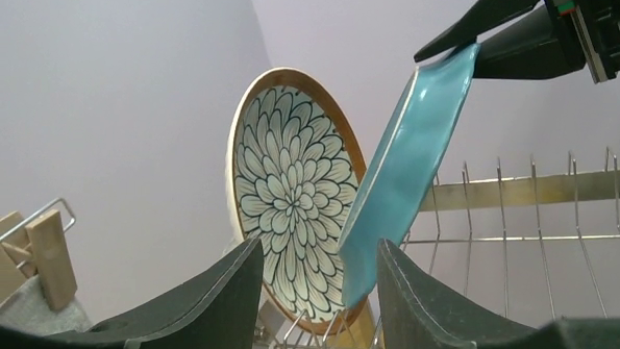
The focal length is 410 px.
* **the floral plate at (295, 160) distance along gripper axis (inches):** 6.5
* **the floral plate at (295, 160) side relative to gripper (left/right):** left
